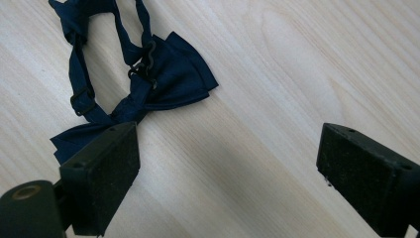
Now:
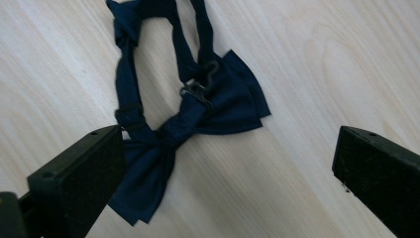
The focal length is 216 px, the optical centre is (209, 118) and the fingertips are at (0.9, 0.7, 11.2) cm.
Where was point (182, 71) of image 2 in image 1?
[126, 55]
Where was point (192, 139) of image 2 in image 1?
[148, 117]
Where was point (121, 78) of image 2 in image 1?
[72, 69]
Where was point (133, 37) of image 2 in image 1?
[79, 31]
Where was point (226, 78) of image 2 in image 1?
[169, 57]
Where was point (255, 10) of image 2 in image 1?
out of view
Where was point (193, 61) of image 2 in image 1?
[133, 45]
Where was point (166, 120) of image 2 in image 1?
[120, 102]
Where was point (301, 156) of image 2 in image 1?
[255, 120]
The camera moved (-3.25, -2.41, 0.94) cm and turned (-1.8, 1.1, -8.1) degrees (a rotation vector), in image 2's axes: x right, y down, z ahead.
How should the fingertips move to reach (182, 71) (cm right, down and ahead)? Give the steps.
In image 1: (126, 55)
Lens distortion: small
With the camera's turn undone = (126, 55) rotated by (1.8, -1.1, 8.1) degrees = (131, 35)
Shift in x = 131 - 182 = -51 px
Pixels from centre = 131 - 209 = -78 px
Depth = (focal length × move right - pixels from centre × move ahead) / shift = (216 × (-3.25) - (-78) × 0.94) / (-51) = (-702 - (-73.32)) / (-51) = -628.68 / (-51) = 12.3 cm
Right of the camera = (x - centre x) × depth / focal length = (182 - 209) × 12.3 / 216 = -1.5 cm
Down from the camera = (y - centre y) × depth / focal length = (71 - 118) × 12.3 / 216 = -2.7 cm
From the fingertips = (right, down, depth) - fingertips = (-1.5, -2.7, 12.3) - (0.9, 0.7, 11.2) = (-2.4, -3.4, 1.1) cm
Would closing now pinch that exact spot? no
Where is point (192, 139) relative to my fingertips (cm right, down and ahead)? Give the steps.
In image 1: (148, 117)
Lens distortion: small
With the camera's turn undone = (148, 117) rotated by (1.8, -1.1, 8.1) degrees = (145, 101)
Shift in x = 145 - 192 = -47 px
Pixels from centre = 145 - 209 = -64 px
Depth = (focal length × move right - pixels from centre × move ahead) / shift = (216 × (-3.25) - (-64) × 0.94) / (-47) = (-702 - (-60.16)) / (-47) = -641.84 / (-47) = 13.7 cm
Right of the camera = (x - centre x) × depth / focal length = (192 - 209) × 13.7 / 216 = -1.1 cm
Down from the camera = (y - centre y) × depth / focal length = (139 - 118) × 13.7 / 216 = 1.3 cm
From the fingertips = (right, down, depth) - fingertips = (-1.1, 1.3, 13.7) - (0.9, 0.7, 11.2) = (-2.0, 0.6, 2.5) cm
Would closing now pinch that exact spot? no
